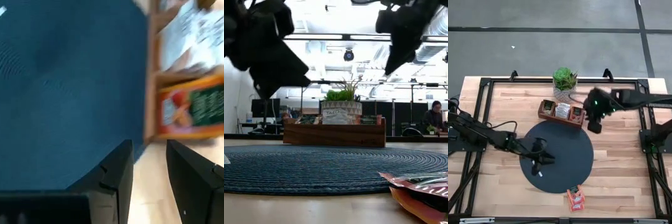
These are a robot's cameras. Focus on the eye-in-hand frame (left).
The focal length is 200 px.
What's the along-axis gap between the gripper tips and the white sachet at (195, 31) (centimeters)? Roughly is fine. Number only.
15
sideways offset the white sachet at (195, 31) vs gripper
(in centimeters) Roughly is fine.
right 6
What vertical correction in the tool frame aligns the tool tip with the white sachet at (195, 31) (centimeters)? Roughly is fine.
up 6
